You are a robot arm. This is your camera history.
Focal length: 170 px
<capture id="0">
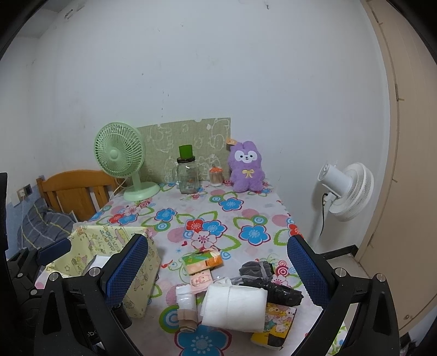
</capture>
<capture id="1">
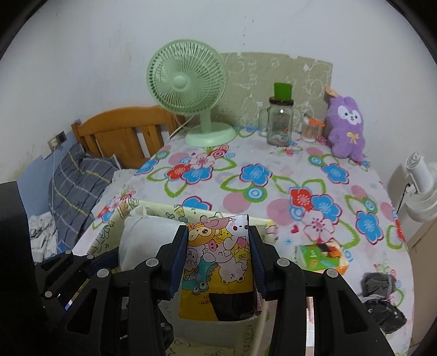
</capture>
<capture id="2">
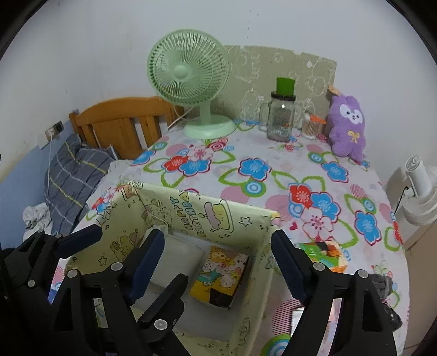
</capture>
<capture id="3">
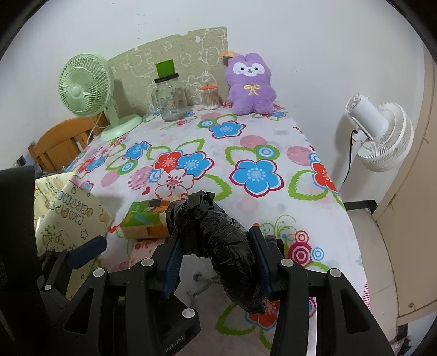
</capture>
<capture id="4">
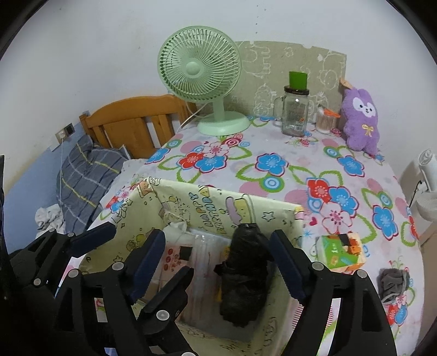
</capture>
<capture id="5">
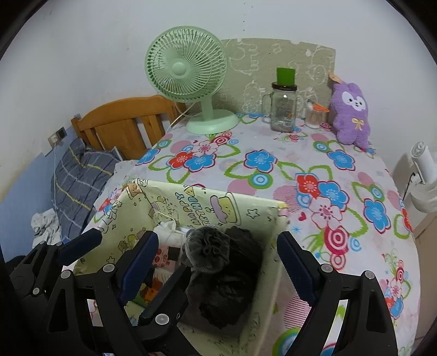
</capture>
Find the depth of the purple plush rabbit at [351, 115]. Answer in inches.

13.3 inches

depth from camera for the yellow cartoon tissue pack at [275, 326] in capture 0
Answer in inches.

6.7 inches

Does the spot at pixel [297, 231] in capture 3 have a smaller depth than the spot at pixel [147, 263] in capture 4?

no

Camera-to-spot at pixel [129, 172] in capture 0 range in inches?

22.5 inches

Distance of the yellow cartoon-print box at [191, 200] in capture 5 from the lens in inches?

7.6 inches

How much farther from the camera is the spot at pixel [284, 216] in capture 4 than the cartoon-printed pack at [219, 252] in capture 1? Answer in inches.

2.3 inches

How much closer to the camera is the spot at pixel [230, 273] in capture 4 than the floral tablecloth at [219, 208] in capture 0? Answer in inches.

15.9 inches

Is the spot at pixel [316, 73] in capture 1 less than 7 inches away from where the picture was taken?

no

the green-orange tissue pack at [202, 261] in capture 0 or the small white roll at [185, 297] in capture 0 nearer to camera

the small white roll

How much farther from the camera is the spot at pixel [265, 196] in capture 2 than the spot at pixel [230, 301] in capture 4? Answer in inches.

7.4 inches

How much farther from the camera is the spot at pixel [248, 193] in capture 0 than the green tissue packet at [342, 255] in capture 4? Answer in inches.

18.9 inches

